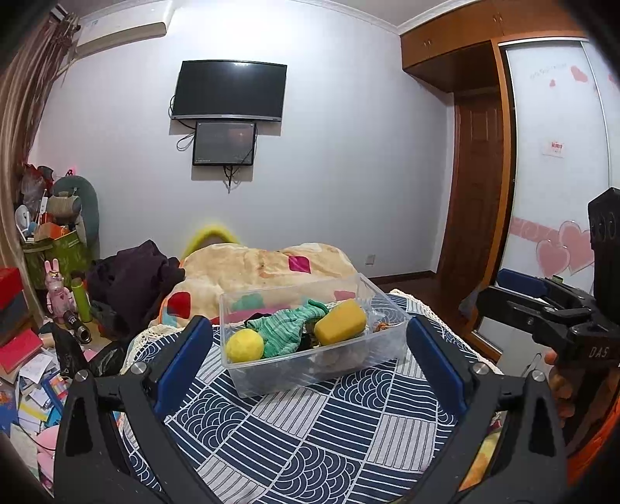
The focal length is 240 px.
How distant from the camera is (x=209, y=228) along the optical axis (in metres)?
1.49

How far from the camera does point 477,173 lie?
67.43 inches

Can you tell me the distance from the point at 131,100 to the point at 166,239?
102.9cm

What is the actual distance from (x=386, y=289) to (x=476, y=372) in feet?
6.97

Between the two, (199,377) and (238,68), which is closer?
(199,377)

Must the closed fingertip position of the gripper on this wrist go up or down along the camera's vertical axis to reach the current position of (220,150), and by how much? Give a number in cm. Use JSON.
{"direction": "up", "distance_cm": 65.5}

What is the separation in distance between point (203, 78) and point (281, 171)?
0.86m

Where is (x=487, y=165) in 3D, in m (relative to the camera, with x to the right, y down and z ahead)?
(1.575, -0.763, 1.582)

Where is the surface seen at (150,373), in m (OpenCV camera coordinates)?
(-0.059, 0.045, 0.064)

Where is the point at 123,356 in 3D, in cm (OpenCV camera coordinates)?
(-51.5, 28.9, 45.5)

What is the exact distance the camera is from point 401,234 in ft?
6.85

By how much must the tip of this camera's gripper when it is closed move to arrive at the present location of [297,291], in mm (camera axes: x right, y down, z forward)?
(-22, 33, 273)

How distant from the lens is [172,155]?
4.131 ft

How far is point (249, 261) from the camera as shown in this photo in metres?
0.84

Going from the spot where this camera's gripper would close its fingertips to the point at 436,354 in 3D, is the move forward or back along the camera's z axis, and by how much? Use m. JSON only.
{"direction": "back", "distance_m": 0.048}

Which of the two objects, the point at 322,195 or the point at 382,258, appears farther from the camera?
the point at 382,258

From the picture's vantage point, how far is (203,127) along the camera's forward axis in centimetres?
121.7

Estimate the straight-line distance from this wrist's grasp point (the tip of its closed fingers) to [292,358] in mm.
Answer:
143

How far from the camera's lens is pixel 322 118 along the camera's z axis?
4.997 feet

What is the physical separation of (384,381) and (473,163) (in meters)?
2.27

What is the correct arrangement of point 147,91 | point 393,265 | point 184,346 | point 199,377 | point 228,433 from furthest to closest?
1. point 393,265
2. point 147,91
3. point 199,377
4. point 228,433
5. point 184,346

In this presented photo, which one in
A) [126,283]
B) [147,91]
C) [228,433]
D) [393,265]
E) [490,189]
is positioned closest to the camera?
[228,433]

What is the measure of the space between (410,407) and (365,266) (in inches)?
73.19

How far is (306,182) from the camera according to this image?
1.64 metres

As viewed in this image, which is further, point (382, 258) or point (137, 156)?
point (382, 258)

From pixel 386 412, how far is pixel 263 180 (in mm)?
1518

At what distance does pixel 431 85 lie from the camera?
5.682 ft
